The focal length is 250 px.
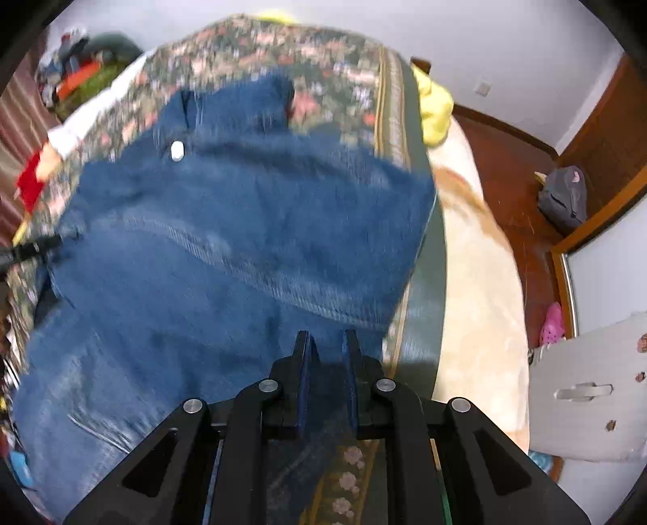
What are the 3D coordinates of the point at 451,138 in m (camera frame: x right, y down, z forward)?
(0.216, -0.232, 0.345)

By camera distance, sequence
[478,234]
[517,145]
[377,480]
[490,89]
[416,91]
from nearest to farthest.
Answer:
[377,480] < [478,234] < [416,91] < [490,89] < [517,145]

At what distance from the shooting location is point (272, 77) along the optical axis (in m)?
0.206

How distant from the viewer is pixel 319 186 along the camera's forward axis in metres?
0.169

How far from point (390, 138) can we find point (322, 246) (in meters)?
0.186

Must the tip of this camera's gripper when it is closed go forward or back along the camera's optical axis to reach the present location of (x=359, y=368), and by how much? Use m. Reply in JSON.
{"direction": "back", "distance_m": 0.041}

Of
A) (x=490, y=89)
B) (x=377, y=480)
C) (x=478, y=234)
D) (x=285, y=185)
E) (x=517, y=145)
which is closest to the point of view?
(x=377, y=480)

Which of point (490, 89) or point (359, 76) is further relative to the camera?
point (490, 89)

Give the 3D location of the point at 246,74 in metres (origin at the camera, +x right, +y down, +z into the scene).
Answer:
(-0.116, -0.289, 0.263)

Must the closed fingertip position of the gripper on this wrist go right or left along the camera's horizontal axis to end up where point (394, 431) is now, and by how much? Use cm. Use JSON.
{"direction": "right", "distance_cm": 1.8}

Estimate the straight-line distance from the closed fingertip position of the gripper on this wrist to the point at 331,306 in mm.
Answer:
20

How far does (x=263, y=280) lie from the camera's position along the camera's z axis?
14.5cm

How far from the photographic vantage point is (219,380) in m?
0.123

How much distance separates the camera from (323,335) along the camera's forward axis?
0.133 meters

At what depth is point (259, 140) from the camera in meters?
0.194

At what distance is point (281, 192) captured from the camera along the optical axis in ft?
0.557

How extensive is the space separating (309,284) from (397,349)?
0.226 feet

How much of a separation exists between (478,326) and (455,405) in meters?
0.121

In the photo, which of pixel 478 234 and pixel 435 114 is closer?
pixel 478 234

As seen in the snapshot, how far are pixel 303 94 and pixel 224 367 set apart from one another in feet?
1.033

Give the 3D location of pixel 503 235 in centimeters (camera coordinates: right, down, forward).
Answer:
(20.3, -4.2, 23.1)

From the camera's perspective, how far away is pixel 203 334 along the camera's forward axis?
0.132 meters

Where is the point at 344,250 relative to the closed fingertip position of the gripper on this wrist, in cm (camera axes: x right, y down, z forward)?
(1.0, -4.9, 1.8)

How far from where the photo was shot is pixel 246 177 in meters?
0.187

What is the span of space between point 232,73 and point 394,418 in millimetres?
430

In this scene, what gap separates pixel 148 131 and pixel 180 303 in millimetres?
283

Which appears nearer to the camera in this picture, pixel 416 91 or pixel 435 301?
pixel 435 301
